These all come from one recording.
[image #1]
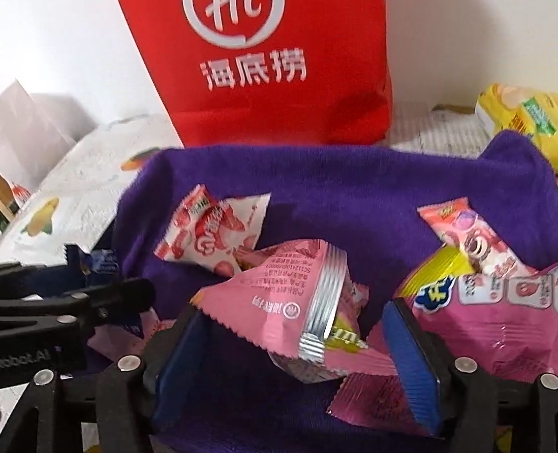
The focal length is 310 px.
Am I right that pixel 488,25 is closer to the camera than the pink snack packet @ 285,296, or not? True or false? false
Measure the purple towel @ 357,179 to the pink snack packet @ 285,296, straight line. 5.6 inches
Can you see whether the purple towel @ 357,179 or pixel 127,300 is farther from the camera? the purple towel @ 357,179
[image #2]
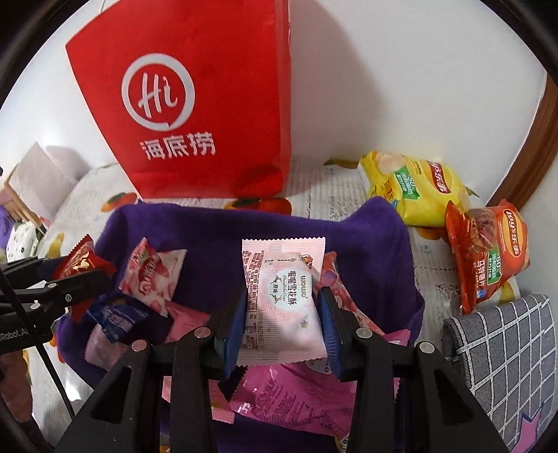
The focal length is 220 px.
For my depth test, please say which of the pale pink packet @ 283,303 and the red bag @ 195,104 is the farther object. the red bag
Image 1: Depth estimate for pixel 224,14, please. 7.9 inches
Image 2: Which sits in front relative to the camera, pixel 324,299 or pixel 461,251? pixel 324,299
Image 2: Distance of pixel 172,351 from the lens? 2.7 inches
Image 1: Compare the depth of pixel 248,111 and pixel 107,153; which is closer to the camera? pixel 248,111
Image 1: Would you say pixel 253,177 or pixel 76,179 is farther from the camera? pixel 76,179
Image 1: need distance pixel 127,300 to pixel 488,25 15.9 inches
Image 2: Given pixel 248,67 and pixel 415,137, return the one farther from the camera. pixel 415,137
